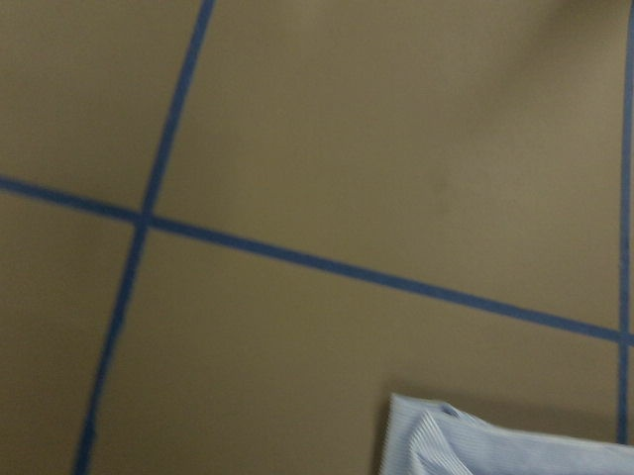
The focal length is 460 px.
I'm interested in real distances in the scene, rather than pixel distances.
A straight line from the point at (310, 348) to the point at (610, 172) would be 325 millimetres long.
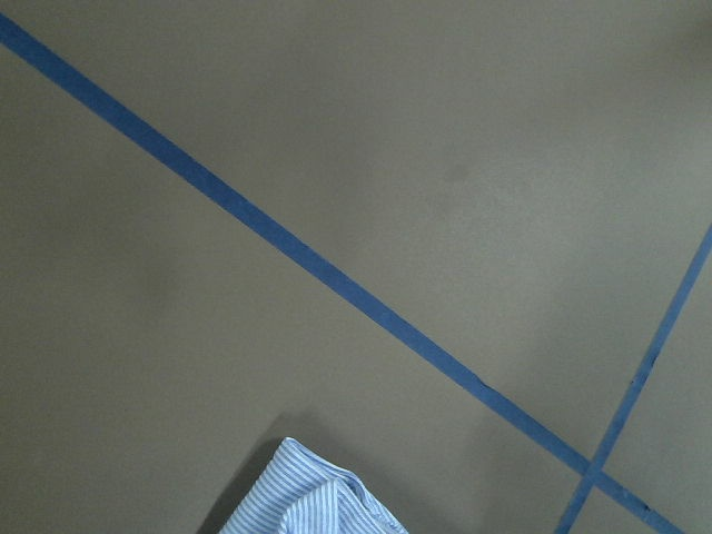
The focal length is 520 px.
A straight line from the point at (539, 198) to the point at (706, 46) would be 174 millimetres long.
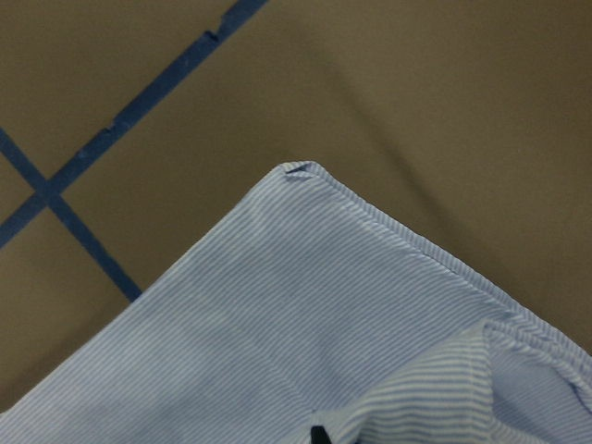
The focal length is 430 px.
A straight line from the point at (481, 336) to the point at (525, 374) would be 62 millimetres long.
